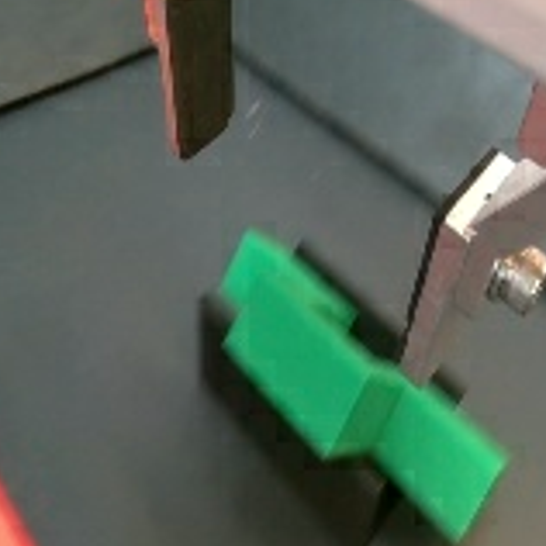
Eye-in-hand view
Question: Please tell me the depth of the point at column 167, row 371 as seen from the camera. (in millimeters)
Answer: The camera sees the point at column 167, row 371 at a depth of 320 mm.

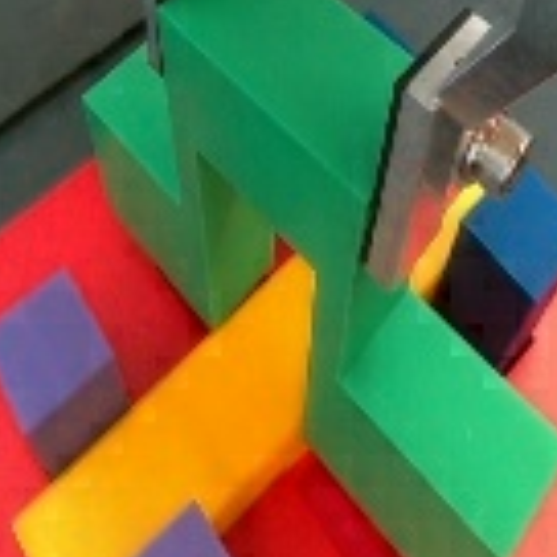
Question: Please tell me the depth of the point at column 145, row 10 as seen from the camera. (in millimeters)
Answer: The camera sees the point at column 145, row 10 at a depth of 158 mm.

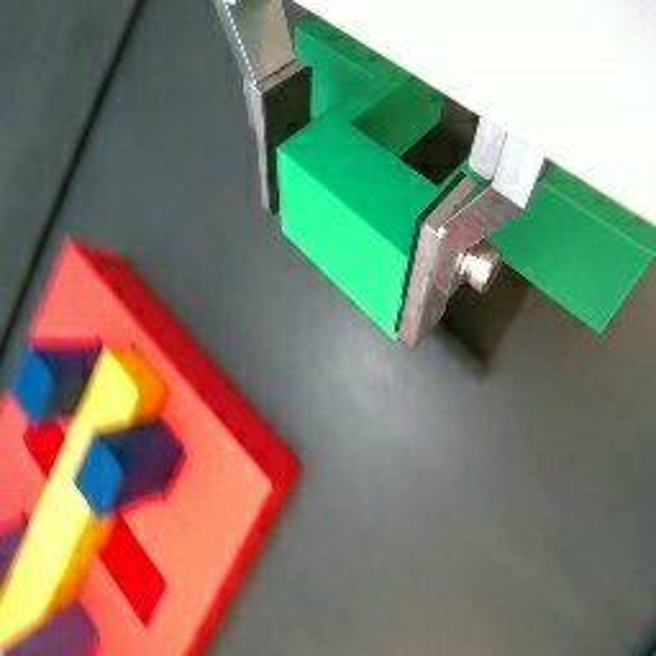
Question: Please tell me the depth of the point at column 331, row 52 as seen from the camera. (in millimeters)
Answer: The camera sees the point at column 331, row 52 at a depth of 195 mm.

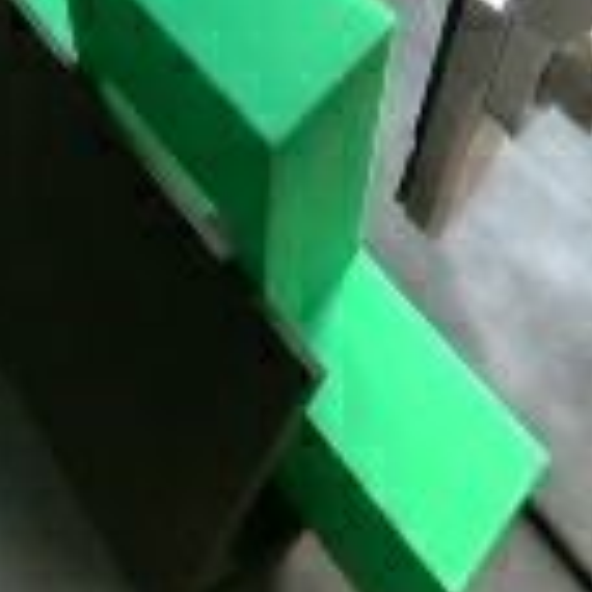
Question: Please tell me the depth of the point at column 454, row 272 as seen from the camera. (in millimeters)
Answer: The camera sees the point at column 454, row 272 at a depth of 401 mm.

